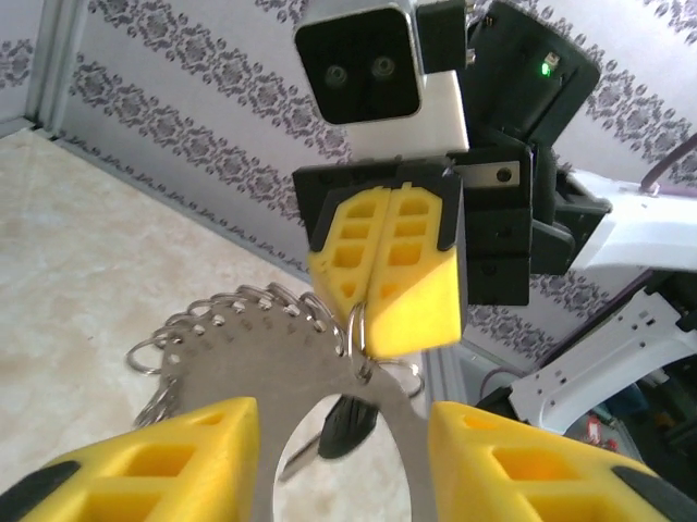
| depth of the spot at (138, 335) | 47.1 cm |
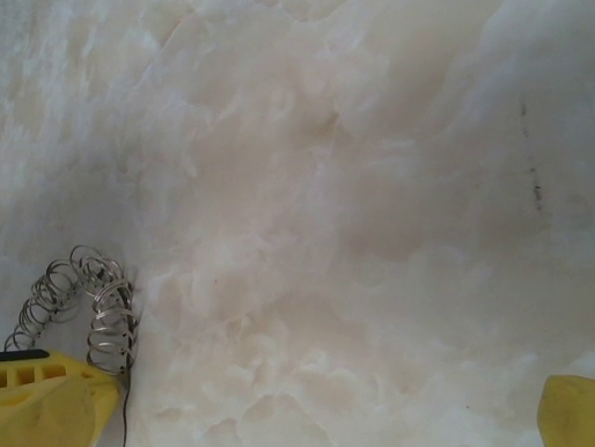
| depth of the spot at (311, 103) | 18.0 cm |
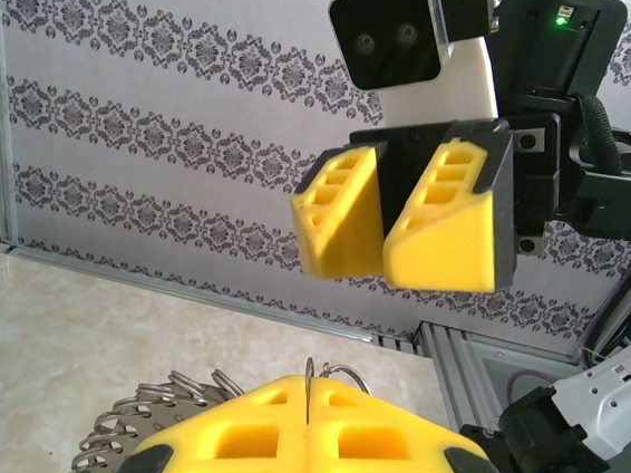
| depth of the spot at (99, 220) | 70.7 cm |
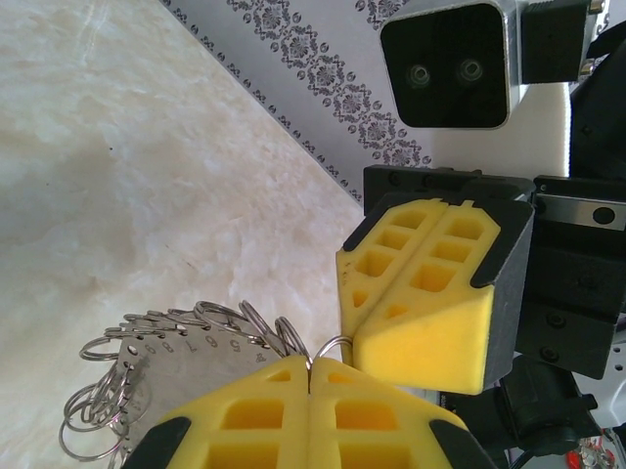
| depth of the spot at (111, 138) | 35.0 cm |
